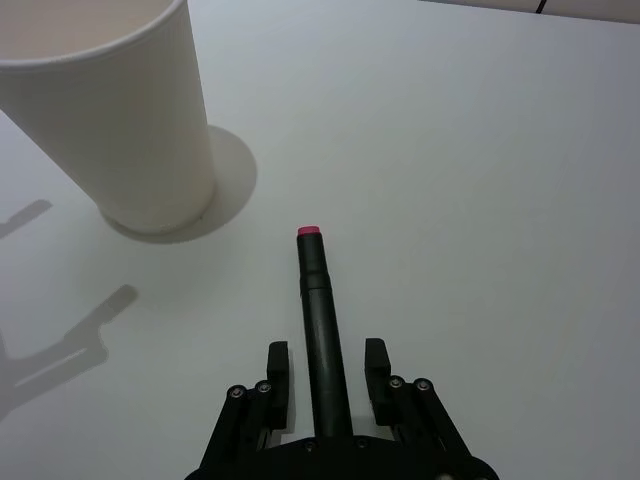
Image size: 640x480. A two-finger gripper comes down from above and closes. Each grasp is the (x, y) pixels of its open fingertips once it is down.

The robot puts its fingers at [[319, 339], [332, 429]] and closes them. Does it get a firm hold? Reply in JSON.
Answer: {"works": false, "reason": "finger_hits_object"}

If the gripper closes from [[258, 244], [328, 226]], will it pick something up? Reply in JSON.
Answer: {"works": false, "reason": "off_balance"}

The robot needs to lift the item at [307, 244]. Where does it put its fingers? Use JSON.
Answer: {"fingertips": [[279, 321], [357, 315]]}

